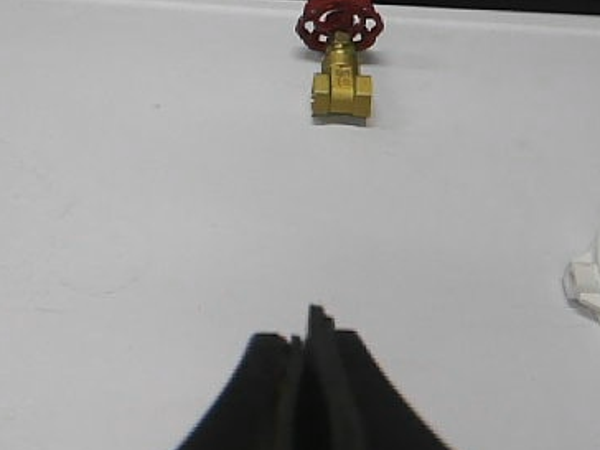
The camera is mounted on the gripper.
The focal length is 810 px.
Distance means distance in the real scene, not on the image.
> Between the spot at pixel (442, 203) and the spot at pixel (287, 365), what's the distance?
32.7 centimeters.
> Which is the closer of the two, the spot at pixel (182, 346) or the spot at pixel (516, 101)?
The spot at pixel (182, 346).
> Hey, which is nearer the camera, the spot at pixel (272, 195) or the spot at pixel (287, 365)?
The spot at pixel (287, 365).
